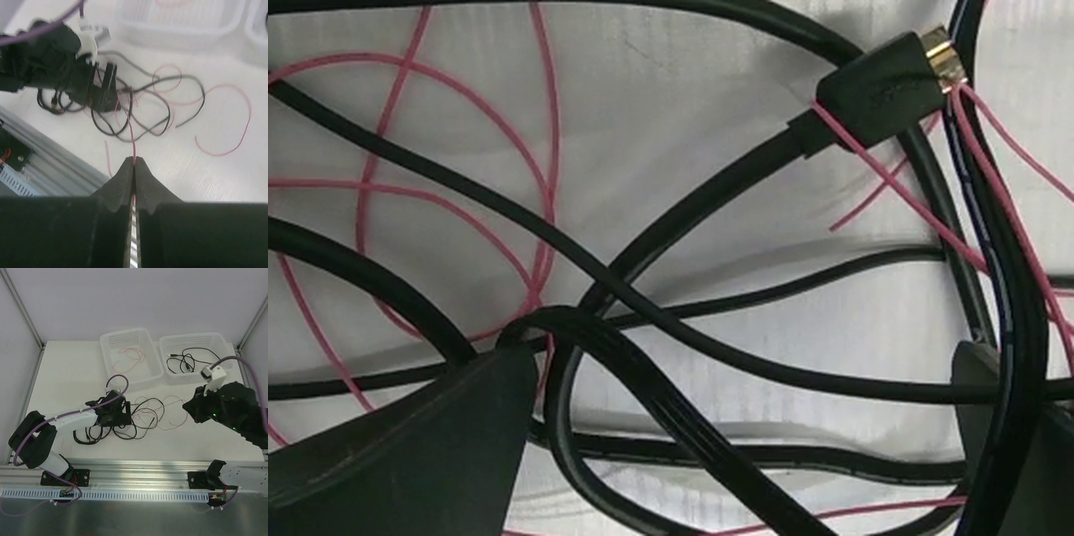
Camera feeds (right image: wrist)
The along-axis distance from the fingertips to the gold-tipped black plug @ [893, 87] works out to 26 millimeters.
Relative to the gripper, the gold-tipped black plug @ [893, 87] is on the right.
